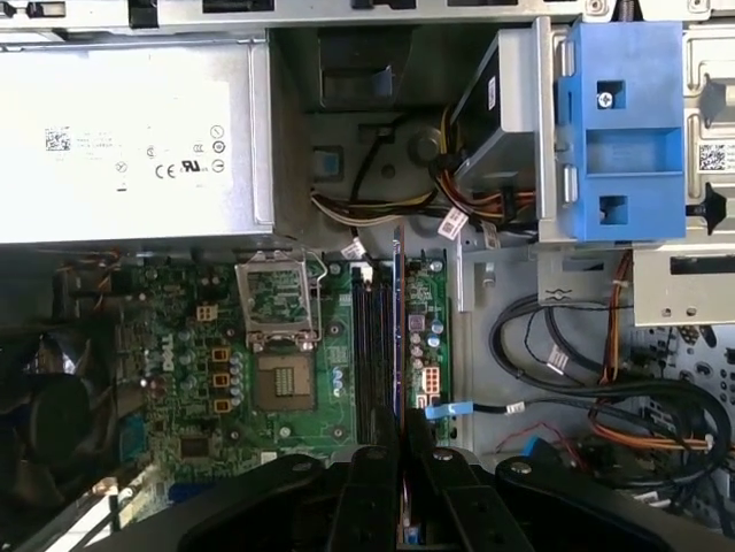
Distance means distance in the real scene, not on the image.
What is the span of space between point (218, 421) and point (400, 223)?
19.5cm

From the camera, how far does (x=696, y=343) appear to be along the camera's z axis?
0.282 m

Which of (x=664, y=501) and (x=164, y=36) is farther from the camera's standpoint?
(x=664, y=501)

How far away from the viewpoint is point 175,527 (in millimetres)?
82

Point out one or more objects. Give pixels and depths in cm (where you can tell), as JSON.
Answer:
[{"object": "blue drive bracket", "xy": [609, 128], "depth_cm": 16.8}, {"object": "grey power supply", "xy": [128, 138], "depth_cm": 18.0}, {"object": "processor socket", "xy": [281, 385], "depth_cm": 32.5}, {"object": "ram", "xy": [399, 334]}]

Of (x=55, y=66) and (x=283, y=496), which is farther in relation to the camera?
(x=55, y=66)

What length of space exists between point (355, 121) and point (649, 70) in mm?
202

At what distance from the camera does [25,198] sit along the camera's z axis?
0.181 meters

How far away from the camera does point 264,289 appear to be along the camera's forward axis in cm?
32.4

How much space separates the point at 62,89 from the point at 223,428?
9.29 inches

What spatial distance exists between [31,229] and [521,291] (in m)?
0.296

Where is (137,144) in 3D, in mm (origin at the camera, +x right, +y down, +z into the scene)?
(-93, -55, 180)

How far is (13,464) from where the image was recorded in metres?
0.197

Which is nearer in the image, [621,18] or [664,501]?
[621,18]

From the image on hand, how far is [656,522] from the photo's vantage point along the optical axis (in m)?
0.085

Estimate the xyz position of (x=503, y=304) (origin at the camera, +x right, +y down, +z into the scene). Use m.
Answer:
(0.101, 0.017, 0.338)

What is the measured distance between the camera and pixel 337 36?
17.8 centimetres

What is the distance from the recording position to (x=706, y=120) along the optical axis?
0.179m
